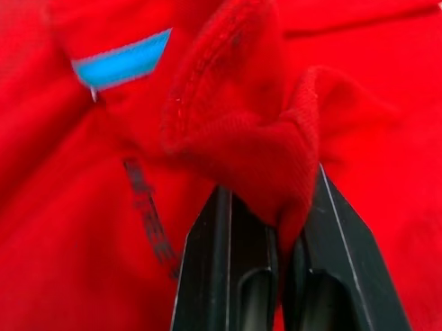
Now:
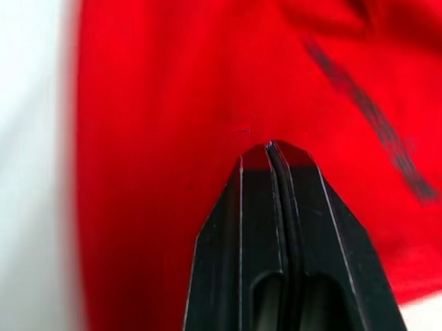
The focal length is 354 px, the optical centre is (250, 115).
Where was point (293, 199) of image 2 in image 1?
on the gripper
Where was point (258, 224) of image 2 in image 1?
on the gripper
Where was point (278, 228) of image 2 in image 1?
on the gripper
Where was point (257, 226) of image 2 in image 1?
on the gripper
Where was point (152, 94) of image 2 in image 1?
out of view
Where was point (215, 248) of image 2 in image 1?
on the gripper
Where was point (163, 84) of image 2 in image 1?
out of view
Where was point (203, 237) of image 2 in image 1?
on the gripper
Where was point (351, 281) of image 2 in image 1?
on the gripper
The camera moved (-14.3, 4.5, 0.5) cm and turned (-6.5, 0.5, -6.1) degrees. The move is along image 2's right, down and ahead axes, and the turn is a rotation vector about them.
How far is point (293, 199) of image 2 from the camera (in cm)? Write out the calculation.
Same point in image 1: it moves with the camera, so can't triangulate
Estimated depth ≈ 6.6 cm
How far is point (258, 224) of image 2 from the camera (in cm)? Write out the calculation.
Same point in image 1: it moves with the camera, so can't triangulate
Estimated depth ≈ 6.2 cm
